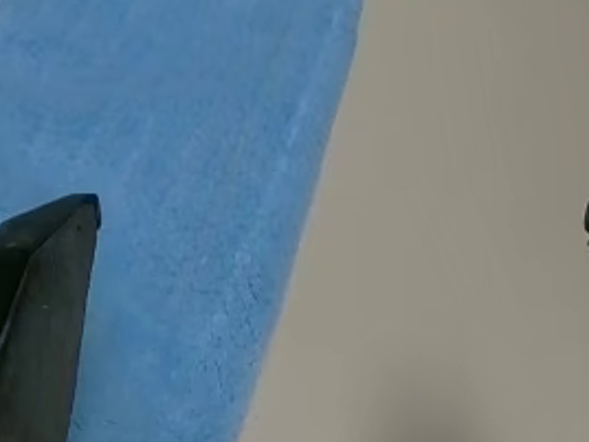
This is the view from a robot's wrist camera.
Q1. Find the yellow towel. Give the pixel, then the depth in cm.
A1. No yellow towel in this image.

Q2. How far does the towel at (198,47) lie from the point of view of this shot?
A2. 24.8 cm.

